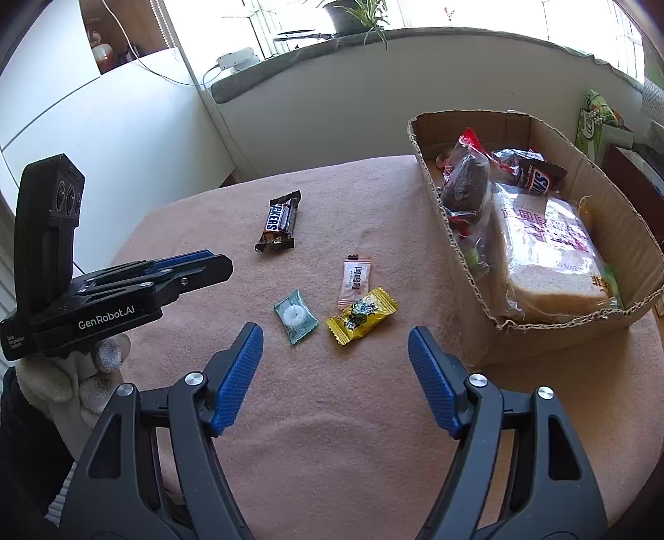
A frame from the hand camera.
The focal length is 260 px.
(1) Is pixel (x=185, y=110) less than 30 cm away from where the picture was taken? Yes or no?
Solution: no
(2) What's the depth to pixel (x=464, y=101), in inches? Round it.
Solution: 20 in
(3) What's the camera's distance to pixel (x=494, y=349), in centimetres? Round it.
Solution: 10 cm
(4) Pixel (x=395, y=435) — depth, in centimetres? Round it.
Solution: 12 cm
